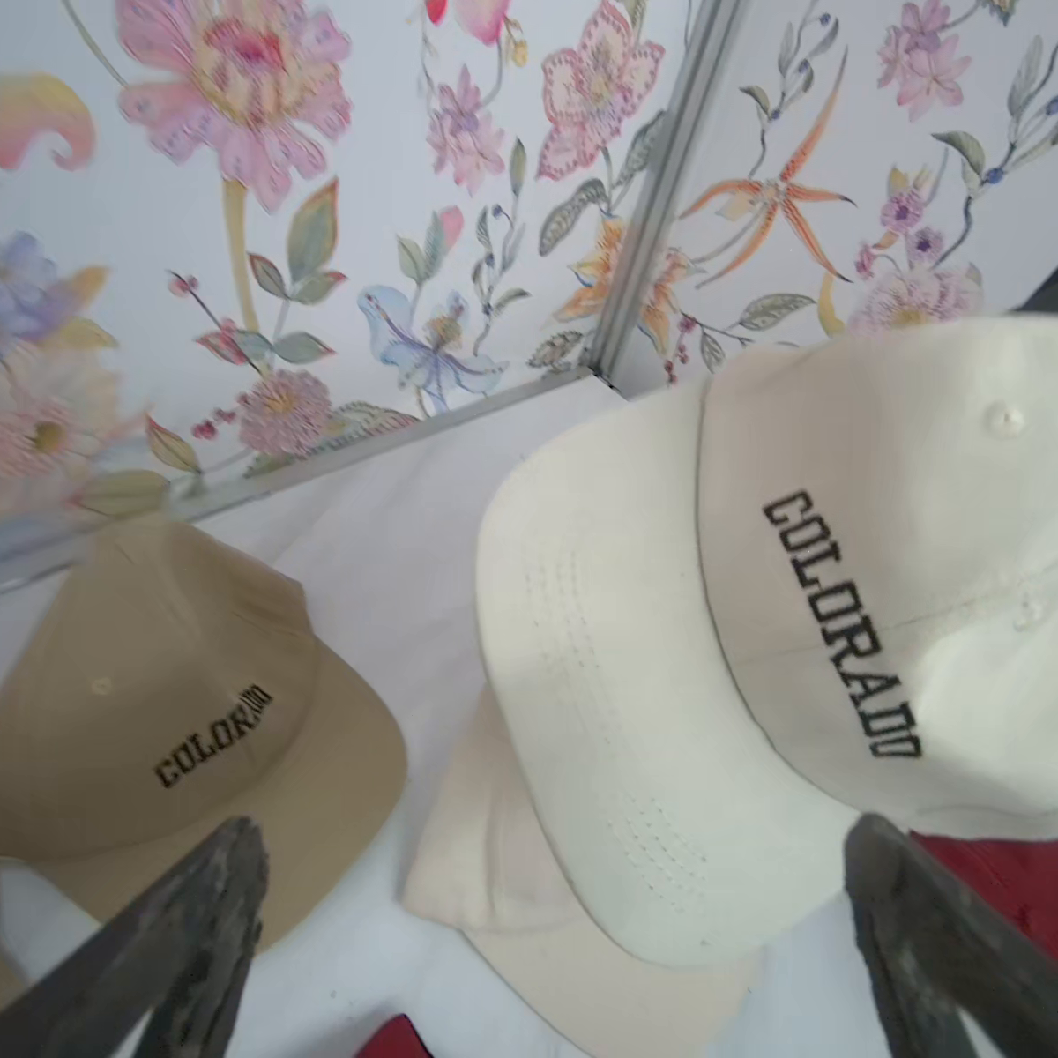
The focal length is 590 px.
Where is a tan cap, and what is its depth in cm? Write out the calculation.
Location: (175, 714)
Endpoints: (25, 649), (364, 848)
Apparent size = √((364 − 25)² + (848 − 649)²) = 393 px
Physical size ≈ 19.6 cm
Distance = focal length × physical size / apparent size = 590 × 19.6 / 393 = 29.4 cm
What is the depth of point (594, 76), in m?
0.592
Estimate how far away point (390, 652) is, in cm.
44.6
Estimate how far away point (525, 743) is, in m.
0.168
